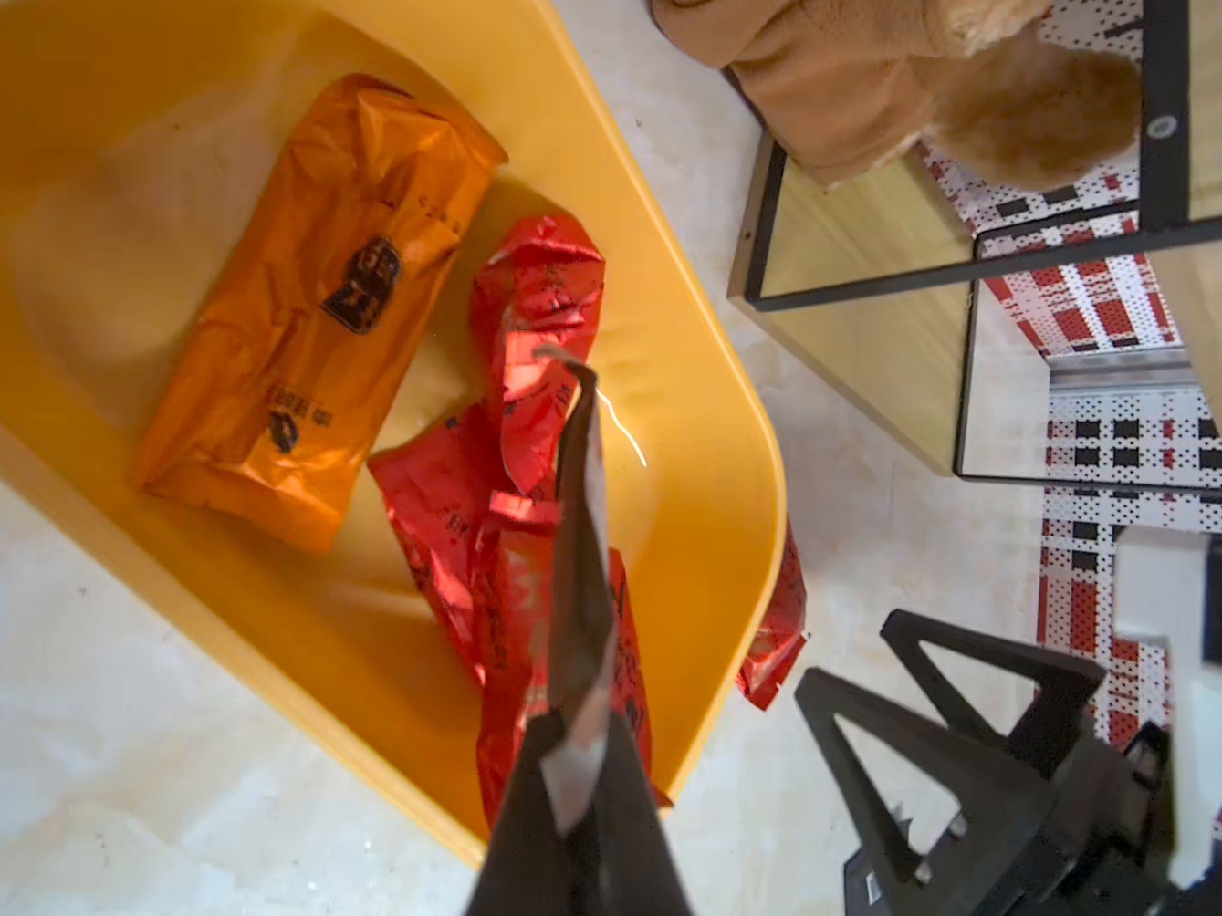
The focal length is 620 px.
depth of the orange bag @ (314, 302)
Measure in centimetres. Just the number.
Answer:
18.0
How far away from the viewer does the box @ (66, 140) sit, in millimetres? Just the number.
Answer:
147
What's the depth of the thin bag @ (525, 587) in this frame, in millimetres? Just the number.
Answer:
180
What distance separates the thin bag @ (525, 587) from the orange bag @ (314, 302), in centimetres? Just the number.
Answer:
10.0
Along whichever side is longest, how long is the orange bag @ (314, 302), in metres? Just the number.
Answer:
0.124
